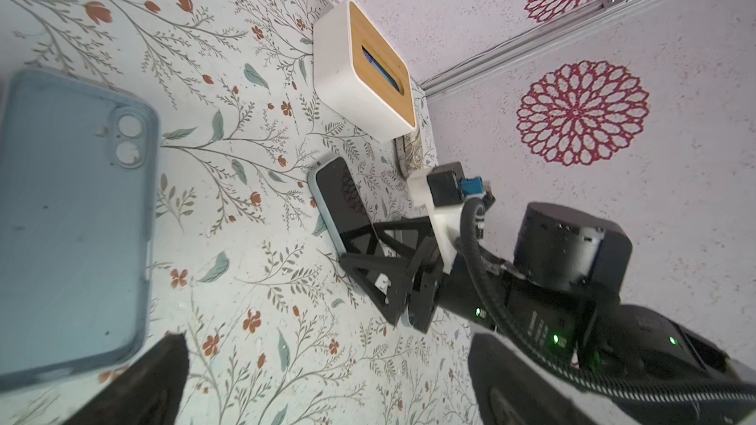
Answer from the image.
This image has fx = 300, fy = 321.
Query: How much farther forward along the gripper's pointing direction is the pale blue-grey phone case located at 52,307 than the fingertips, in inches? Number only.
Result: 1.8
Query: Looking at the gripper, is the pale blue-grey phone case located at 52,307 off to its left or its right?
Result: left
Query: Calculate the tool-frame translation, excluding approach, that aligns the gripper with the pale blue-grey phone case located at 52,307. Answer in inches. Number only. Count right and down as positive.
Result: -5.6, 1.4
